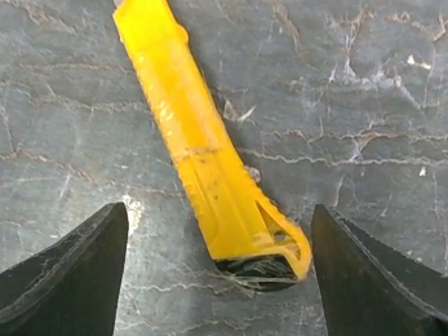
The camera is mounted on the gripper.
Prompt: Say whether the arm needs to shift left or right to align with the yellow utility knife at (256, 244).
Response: Right

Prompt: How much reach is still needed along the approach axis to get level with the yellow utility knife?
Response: Approximately 6 mm

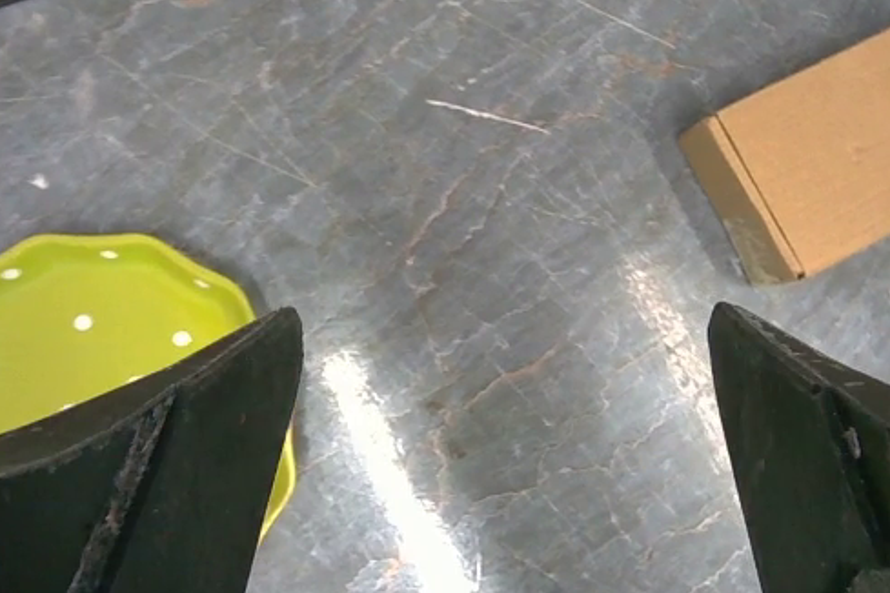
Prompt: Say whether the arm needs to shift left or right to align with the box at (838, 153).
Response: Right

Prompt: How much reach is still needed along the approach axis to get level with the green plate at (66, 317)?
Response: Approximately 106 mm

